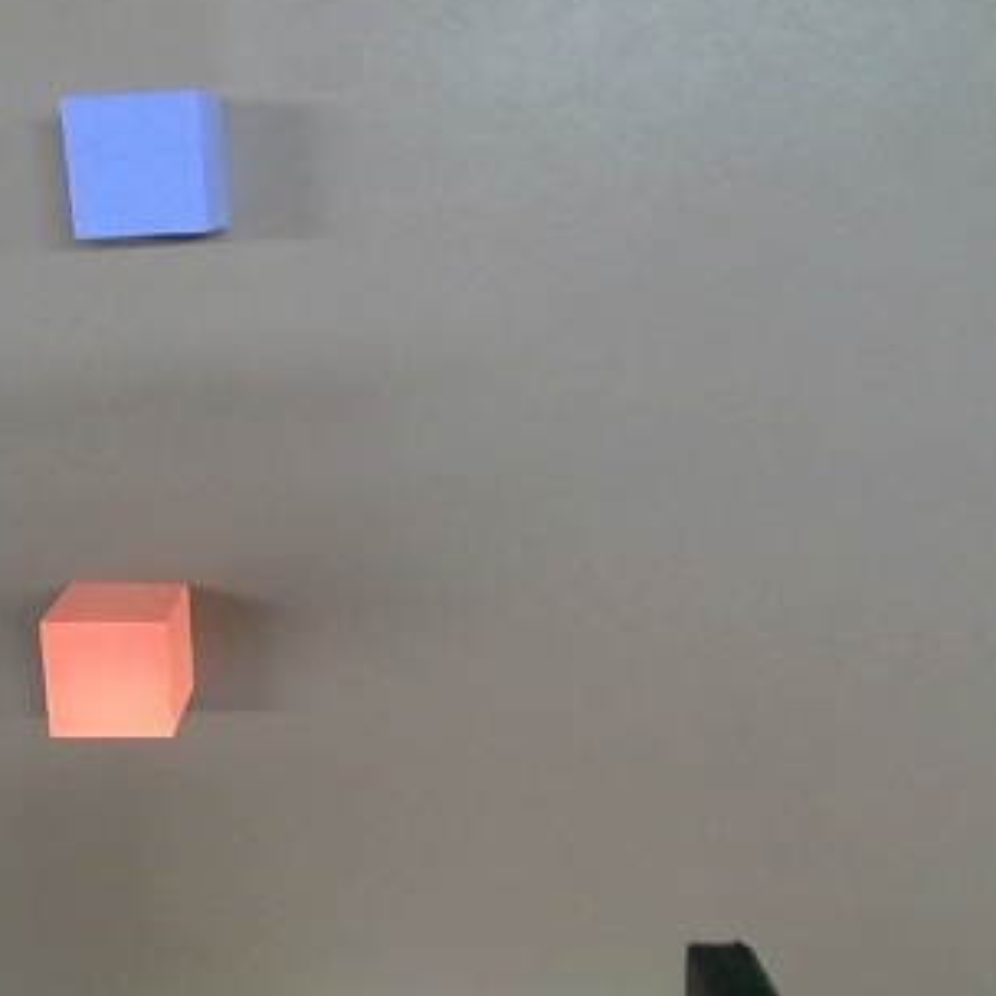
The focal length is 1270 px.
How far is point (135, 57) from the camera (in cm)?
59.0
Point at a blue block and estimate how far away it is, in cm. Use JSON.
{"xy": [145, 155], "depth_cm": 54.6}
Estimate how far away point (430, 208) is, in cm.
60.4
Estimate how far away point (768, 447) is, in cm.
63.0
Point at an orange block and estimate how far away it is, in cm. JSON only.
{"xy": [116, 640], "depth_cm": 60.7}
